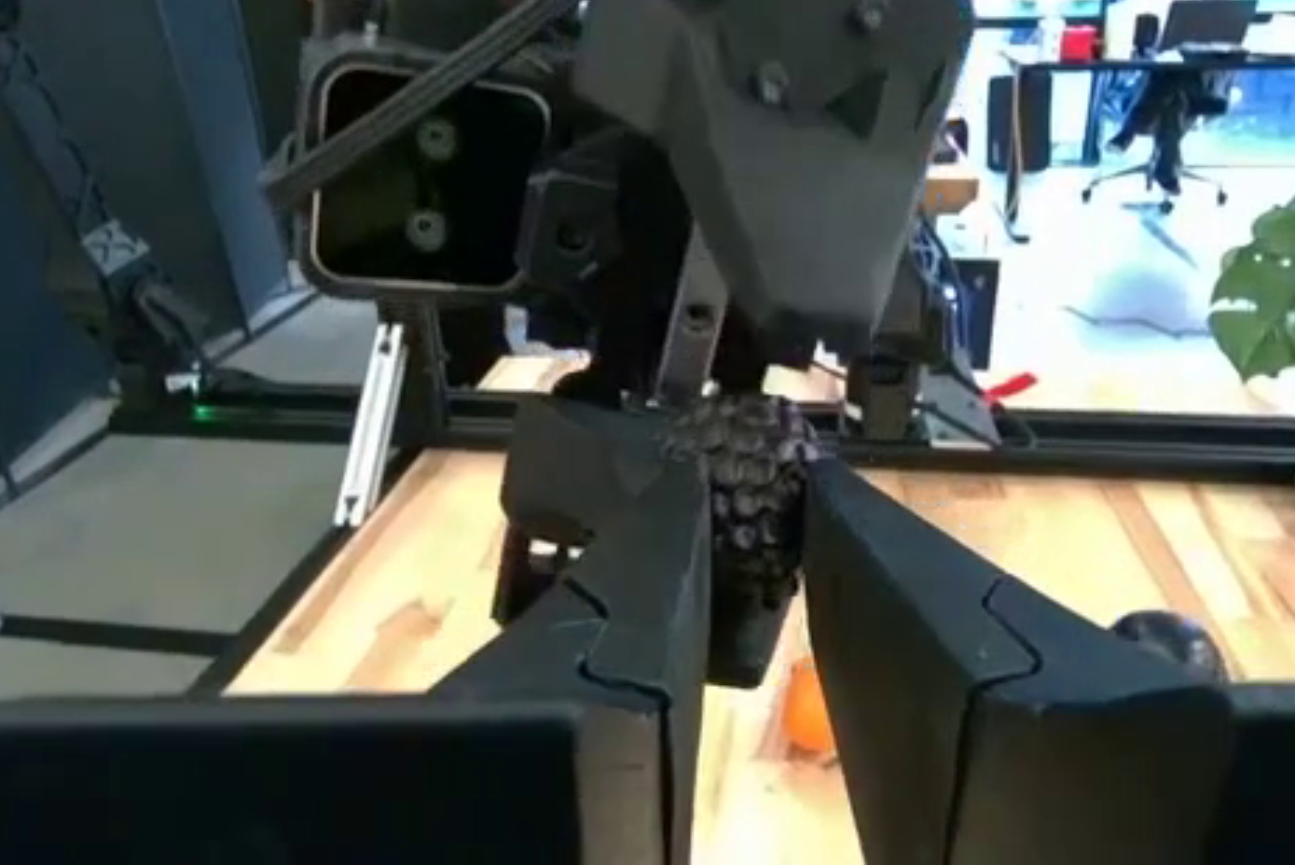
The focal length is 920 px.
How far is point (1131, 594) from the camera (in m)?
0.533
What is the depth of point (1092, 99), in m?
3.873
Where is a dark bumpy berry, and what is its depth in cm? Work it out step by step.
Pixel: (750, 432)
Edges: (726, 397), (794, 593)
Span in pixels = sqrt((794 - 726)^2 + (593 - 397)^2) = 207 px
True span ≈ 2.5 cm
Distance from the camera = focal length * true span / span in pixels = 920 * 2.5 / 207 = 11.1 cm
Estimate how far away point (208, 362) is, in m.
0.788
